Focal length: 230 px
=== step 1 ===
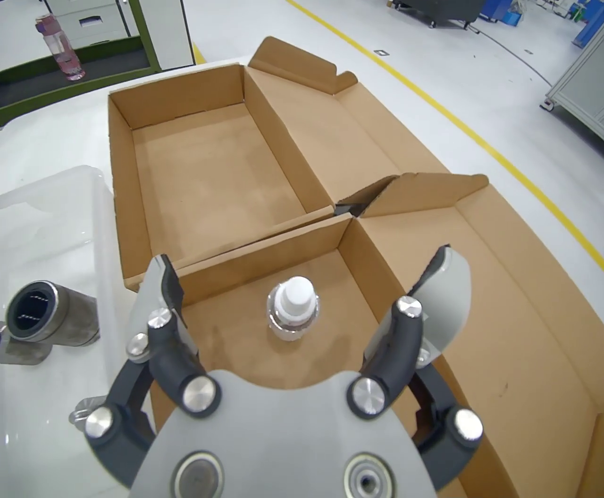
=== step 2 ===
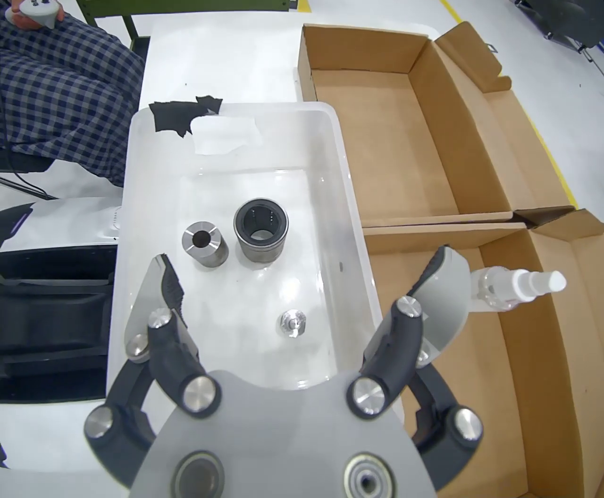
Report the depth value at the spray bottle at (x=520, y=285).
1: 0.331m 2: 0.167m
2
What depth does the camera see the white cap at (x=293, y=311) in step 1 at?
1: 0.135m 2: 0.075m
1
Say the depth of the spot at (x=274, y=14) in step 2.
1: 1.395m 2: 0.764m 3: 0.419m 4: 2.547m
3
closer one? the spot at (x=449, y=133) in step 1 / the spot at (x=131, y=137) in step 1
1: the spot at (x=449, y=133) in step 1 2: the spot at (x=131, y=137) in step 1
2
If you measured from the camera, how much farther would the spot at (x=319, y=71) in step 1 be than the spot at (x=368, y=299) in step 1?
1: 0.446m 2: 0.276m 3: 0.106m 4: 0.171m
4
